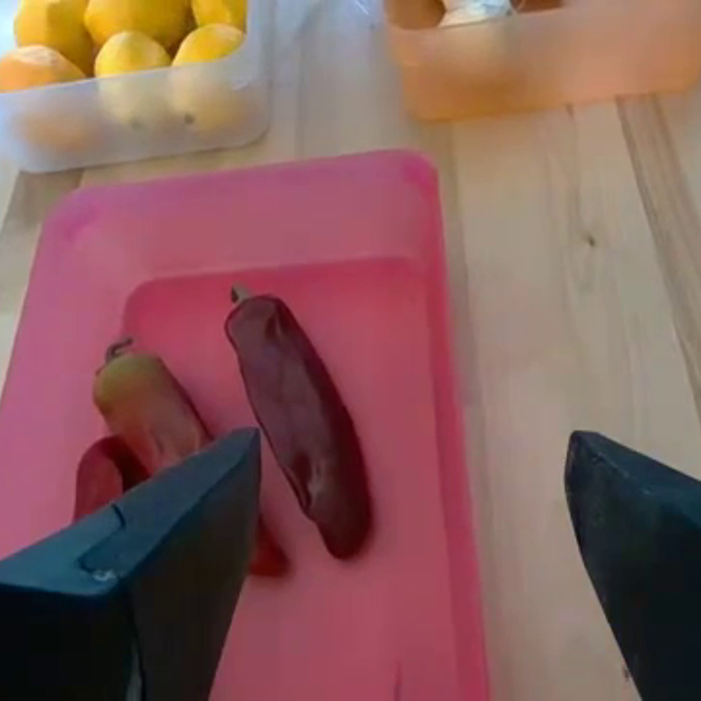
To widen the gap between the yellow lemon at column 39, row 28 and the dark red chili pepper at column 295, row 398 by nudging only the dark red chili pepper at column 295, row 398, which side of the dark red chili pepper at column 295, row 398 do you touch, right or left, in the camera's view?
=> Left.
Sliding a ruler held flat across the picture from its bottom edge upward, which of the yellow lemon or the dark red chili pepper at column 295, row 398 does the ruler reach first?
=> The dark red chili pepper.
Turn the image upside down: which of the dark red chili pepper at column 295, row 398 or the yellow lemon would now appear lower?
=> The yellow lemon.
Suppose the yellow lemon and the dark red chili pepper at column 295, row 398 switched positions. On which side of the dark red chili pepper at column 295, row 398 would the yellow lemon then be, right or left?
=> Right.
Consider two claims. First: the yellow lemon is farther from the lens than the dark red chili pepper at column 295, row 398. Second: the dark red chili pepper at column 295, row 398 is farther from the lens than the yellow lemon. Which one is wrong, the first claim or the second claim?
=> The second claim.
